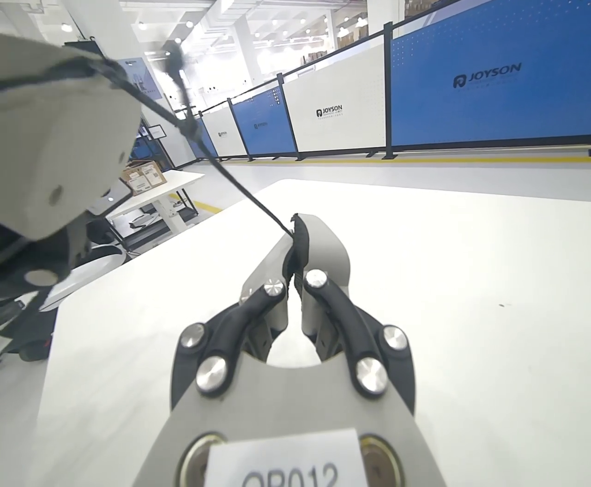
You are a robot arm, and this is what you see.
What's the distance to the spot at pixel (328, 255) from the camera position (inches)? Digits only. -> 4.1
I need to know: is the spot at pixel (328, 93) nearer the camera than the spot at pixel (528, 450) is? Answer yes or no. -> No.
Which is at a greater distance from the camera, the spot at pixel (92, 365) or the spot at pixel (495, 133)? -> spot at pixel (495, 133)
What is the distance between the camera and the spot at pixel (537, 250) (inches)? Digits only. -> 9.0
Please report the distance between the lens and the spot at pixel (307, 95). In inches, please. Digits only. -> 98.8
